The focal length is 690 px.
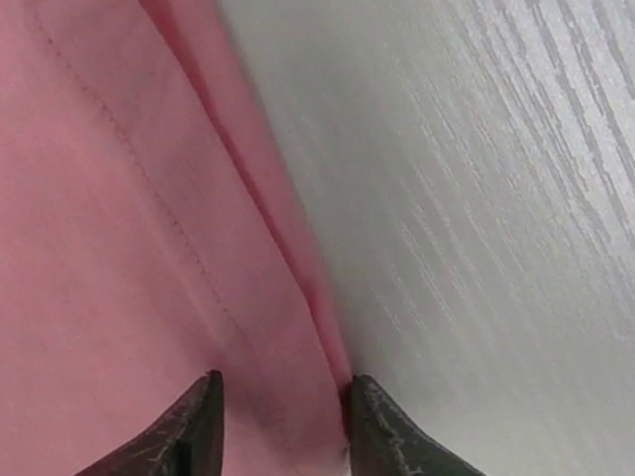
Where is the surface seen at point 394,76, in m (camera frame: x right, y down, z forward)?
(0.014, -0.029, 0.128)

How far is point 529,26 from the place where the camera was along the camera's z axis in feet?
0.407

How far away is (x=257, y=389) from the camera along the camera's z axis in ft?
0.485

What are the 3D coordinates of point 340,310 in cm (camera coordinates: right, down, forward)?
(0.5, 1.5, 14.3)

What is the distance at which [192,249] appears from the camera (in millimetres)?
142

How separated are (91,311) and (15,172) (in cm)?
3.3

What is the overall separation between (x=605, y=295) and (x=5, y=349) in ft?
0.427

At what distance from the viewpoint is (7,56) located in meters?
0.133

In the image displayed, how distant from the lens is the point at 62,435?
15.8 cm

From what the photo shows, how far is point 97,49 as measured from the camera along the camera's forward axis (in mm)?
131

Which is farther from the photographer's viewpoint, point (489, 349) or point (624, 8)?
point (489, 349)

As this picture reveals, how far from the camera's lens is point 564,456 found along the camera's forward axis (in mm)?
149

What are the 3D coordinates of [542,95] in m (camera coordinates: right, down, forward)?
(0.041, -0.026, 0.127)

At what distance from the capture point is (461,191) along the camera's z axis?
0.438ft

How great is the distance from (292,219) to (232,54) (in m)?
0.033

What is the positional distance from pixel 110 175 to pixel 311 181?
41 mm

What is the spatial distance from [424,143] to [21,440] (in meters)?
0.116

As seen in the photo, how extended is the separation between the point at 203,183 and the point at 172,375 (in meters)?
0.045

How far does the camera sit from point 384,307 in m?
0.142
